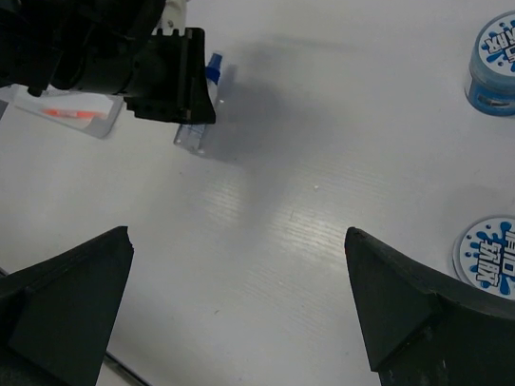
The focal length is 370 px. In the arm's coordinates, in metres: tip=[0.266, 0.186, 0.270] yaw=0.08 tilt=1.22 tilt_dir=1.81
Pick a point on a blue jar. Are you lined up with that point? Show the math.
Blue jar: at (507, 67)
Going straight down, the gripper lands at: (351, 281)
Offset right in the image: about 0.150 m
Offset up in the image: about 0.157 m
Image right, in the arm's axes = (cos(yaw), sin(yaw)) = (cos(0.08), sin(0.08)) = (0.997, 0.080)
Image up, in the arm's axes = (-sin(yaw), cos(yaw)) = (-0.080, 0.997)
Move = offset right * image right + offset up * image up = 0.150 * (0.997, 0.080) + 0.157 * (-0.080, 0.997) = (0.137, 0.169) m
Target = tip + move = (0.266, 0.186) + (0.137, 0.169) = (0.403, 0.355) m
Length of the move = sqrt(0.137^2 + 0.169^2) = 0.218 m
Lined up (within 0.02 m)? 0.218 >= 0.02, so no
